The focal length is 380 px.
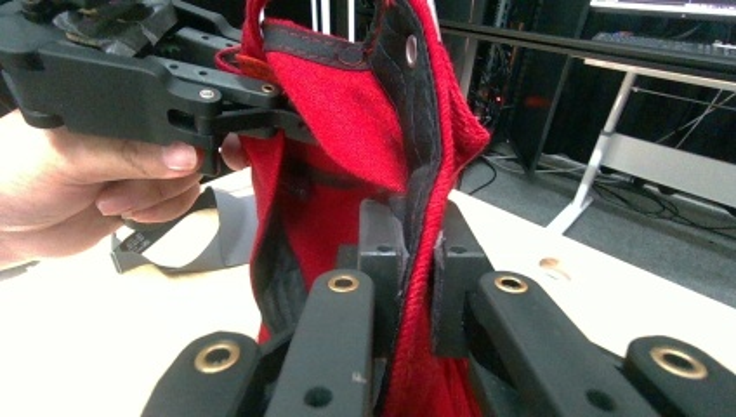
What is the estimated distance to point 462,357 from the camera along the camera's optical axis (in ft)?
0.271

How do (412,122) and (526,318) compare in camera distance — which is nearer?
(526,318)

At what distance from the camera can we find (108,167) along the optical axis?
0.460 feet

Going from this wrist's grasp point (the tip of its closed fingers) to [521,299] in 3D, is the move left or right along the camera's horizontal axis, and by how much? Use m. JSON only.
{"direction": "right", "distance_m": 0.018}

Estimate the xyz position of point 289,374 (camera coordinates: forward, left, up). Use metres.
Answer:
(0.051, 0.011, -0.023)

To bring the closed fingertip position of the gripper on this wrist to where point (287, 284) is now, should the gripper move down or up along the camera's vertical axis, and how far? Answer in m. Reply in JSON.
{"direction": "down", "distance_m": 0.028}

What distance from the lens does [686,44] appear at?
122.5 centimetres

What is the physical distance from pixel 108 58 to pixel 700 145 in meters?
2.203

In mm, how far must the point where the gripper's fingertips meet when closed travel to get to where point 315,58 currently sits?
68

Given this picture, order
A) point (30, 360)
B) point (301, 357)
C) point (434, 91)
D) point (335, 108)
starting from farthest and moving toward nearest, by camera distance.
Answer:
1. point (30, 360)
2. point (335, 108)
3. point (434, 91)
4. point (301, 357)

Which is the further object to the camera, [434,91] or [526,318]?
[434,91]

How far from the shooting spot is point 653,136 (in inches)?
67.28

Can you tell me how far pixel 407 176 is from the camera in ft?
0.339

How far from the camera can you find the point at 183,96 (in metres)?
0.121

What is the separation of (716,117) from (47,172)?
214.7 centimetres

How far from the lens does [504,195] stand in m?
1.863

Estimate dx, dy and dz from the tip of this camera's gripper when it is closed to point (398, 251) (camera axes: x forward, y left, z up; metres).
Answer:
(-0.031, 0.002, -0.003)

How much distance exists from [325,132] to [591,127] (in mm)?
2261

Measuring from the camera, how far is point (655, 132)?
1.701 m

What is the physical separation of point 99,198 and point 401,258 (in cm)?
14.6

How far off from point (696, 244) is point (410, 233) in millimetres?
2067

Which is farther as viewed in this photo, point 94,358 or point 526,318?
point 94,358

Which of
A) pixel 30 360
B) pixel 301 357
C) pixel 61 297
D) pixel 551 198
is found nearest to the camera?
pixel 301 357

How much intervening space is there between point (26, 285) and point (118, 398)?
0.760 feet

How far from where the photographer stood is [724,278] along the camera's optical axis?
1424 mm

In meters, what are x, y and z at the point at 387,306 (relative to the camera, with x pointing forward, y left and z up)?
(0.080, -0.004, -0.021)

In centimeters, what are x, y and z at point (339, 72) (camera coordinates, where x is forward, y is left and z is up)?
(13.0, 1.0, 4.7)
